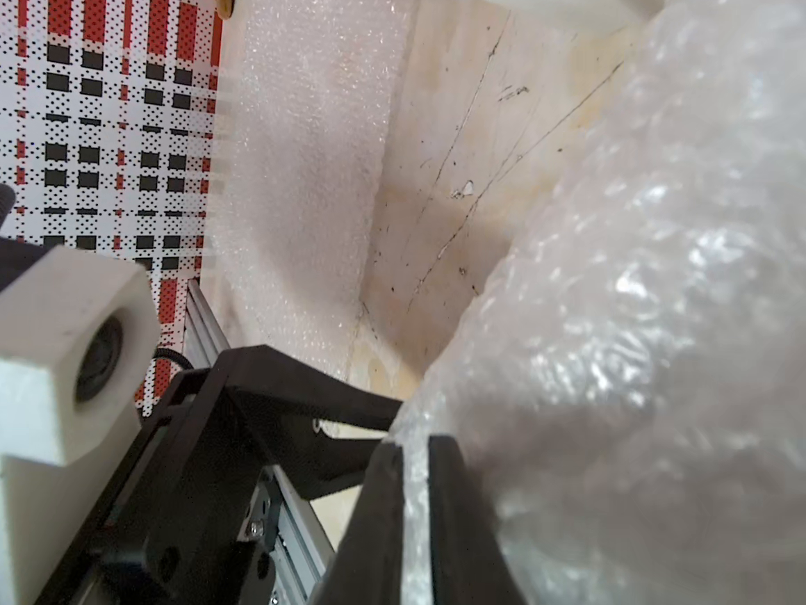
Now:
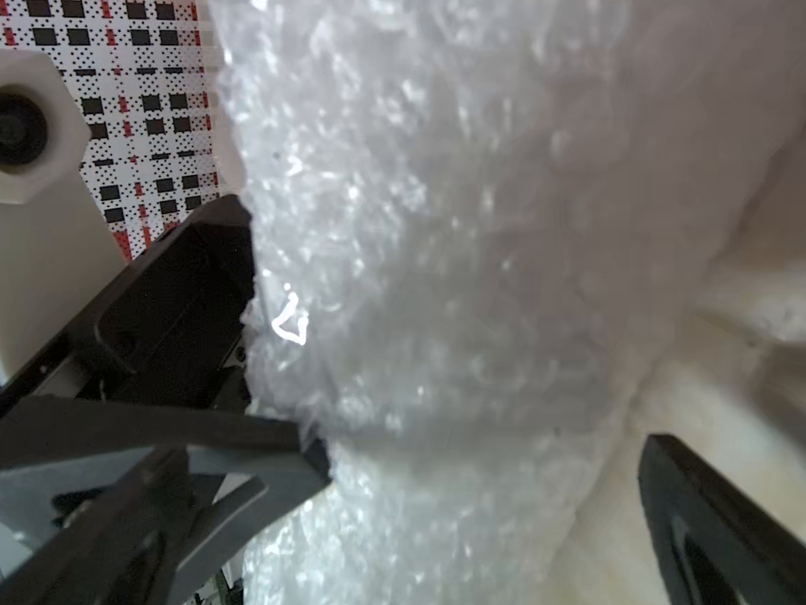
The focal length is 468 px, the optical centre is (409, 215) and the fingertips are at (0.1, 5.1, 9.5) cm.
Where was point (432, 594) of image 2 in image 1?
out of view
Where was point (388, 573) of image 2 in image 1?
out of view
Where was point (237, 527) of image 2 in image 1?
out of view
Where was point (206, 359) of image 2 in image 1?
[226, 532]
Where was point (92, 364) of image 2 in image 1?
[121, 584]
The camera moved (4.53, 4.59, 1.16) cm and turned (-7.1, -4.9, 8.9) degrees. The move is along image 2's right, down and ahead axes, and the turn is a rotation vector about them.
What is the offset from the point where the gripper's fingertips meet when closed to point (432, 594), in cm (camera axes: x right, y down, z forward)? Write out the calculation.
Match in image 1: out of view, so can't triangulate
Depth ≈ 11.3 cm
Right of the camera ≈ 0.6 cm
Down from the camera ≈ 8.6 cm
From the fingertips = (right, down, depth) − fingertips = (0.6, 8.6, 11.3) − (0.1, 5.1, 9.5) = (0.5, 3.5, 1.8) cm
Is that point where the fingertips would close? no
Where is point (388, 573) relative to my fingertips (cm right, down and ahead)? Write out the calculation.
Match in image 1: out of view, so can't triangulate
Depth ≈ 11.3 cm
Right of the camera ≈ -0.5 cm
Down from the camera ≈ 8.1 cm
From the fingertips = (right, down, depth) − fingertips = (-0.5, 8.1, 11.3) − (0.1, 5.1, 9.5) = (-0.6, 3.0, 1.8) cm
Is that point where the fingertips would close? no
